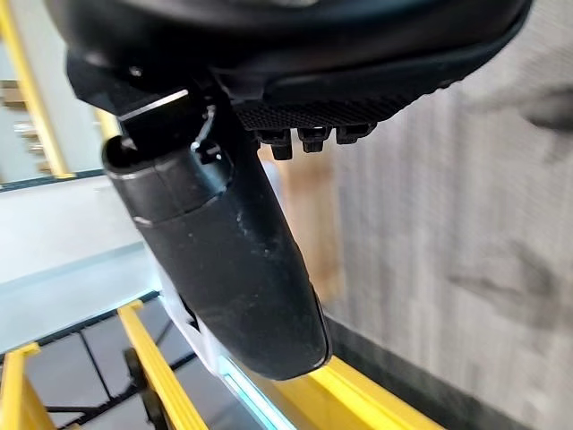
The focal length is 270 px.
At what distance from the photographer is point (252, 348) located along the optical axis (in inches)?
3.34

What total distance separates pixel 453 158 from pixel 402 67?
2.155 ft

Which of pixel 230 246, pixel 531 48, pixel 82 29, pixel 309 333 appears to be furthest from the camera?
pixel 531 48

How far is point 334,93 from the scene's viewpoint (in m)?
0.06

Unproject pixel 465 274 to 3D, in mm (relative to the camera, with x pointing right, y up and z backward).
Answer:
(429, -127, -644)

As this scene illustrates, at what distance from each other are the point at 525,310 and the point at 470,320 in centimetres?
12.1

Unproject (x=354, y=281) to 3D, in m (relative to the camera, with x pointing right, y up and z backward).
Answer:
(0.238, -0.207, -0.926)

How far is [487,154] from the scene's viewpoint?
1.797 ft

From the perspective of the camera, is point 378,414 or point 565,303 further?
point 378,414

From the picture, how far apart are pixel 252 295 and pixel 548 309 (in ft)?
2.37

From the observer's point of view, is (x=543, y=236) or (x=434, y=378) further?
(x=434, y=378)

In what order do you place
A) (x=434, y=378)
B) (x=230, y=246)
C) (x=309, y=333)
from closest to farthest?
(x=230, y=246), (x=309, y=333), (x=434, y=378)

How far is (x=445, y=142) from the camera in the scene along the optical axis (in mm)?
602

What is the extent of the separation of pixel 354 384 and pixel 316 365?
0.78 meters

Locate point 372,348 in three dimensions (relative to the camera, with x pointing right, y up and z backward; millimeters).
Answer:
(308, -444, -942)

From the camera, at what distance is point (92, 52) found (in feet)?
0.15

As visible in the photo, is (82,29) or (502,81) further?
(502,81)

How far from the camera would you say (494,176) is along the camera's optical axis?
54.9 cm

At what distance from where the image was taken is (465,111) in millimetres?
557

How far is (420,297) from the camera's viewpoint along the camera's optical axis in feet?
2.47

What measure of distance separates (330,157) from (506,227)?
0.48 metres

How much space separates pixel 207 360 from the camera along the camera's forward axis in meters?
0.67

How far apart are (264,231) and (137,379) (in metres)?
1.31
